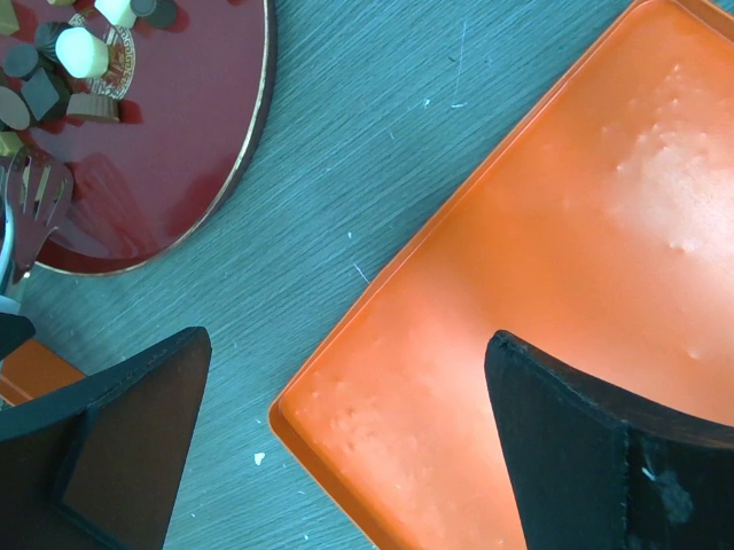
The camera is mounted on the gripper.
What's the depth to the orange lid at (617, 229)? Use a full sentence. Measured from the camera, the orange lid at (617, 229) is 25.5 cm away.
What distance is point (688, 155) from the camera at? Tell me briefly. The camera depth at point (688, 155) is 24.1 cm.
How far away does point (303, 314) sit from the point where this was shot? Tell me briefly. The image puts point (303, 314) at a depth of 31.8 cm.
distance camera point (103, 402)
Tell me briefly. The range from the camera to point (103, 402) is 8.7 cm.
What's the depth to point (468, 48)? Use a full sentence. From where the picture was taken, point (468, 48) is about 26.6 cm away.
What distance separates point (22, 89) from the camera? Tell me briefly. Point (22, 89) lies at roughly 34.2 cm from the camera.
How far from the orange lid at (617, 229) is point (688, 155)? Use a full sentence. A string stretched from point (688, 155) to the orange lid at (617, 229) would measure 4.6 cm.
depth from camera for point (523, 248)
Tell me briefly. From the lens, point (523, 248) is about 27.0 cm away.
